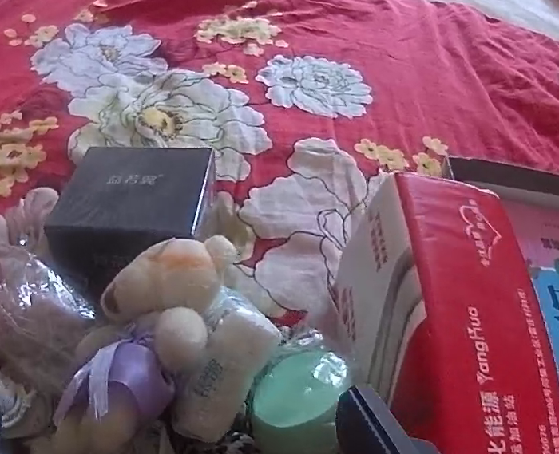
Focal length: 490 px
Input: What depth would a depth sensor at the camera report for the surface at <301, 96> (inches)? Round it. Answer in JSON.
Output: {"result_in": 17}
Input: Tell me if the surface at <101, 398> is beyond 10 in from the camera. Answer in JSON.
Output: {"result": false}
Input: I need to know which of the surface at <22, 209> and the surface at <391, 207> is farther from the camera. Answer in JSON.
Output: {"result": "surface at <22, 209>"}
Input: Give the 3D distance separating the surface at <251, 176> and the surface at <296, 130>. Report lengths in inches. Round it. Answer in JSON.
Output: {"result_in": 3}
Input: For this image, determine the depth of the surface at <6, 227>. Report lengths in inches. Round it. Answer in JSON.
Output: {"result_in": 10}
Input: Estimate how far from the lens the surface at <296, 130> is. Report lengths in inches. Round it. Answer in JSON.
Output: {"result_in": 15}
